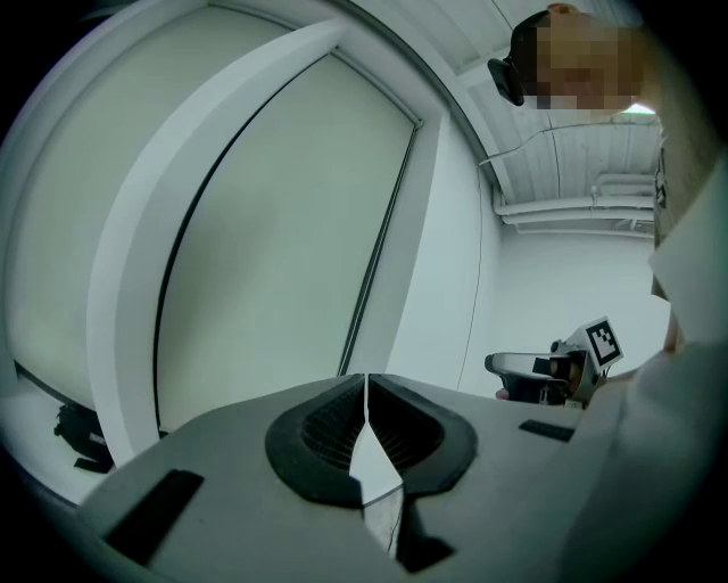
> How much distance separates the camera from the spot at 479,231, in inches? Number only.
44.7
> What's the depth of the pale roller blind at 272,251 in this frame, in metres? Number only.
0.591
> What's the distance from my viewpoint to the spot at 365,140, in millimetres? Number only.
744
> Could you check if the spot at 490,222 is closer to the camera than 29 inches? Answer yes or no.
no
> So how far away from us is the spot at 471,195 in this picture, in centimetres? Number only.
104.1
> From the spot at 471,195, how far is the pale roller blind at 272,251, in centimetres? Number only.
132.6
